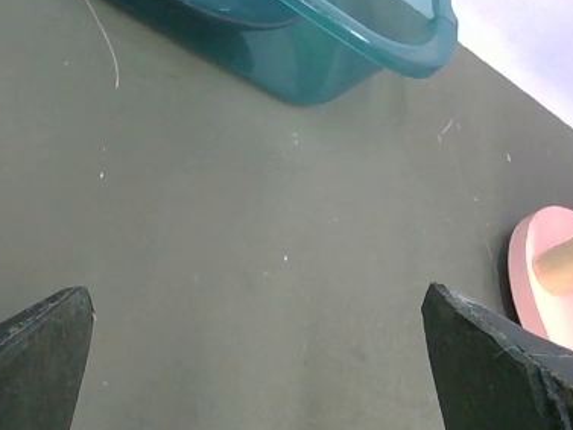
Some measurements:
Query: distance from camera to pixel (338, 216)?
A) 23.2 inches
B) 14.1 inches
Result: B)
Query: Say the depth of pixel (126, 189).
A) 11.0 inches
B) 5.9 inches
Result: A)
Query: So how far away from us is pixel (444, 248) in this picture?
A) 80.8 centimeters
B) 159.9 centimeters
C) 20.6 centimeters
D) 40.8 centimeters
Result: D)
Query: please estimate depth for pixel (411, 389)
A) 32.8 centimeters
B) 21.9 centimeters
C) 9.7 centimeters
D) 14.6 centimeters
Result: A)
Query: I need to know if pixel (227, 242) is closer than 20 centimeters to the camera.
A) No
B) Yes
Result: A)
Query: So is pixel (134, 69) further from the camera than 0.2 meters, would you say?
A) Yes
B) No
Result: A)
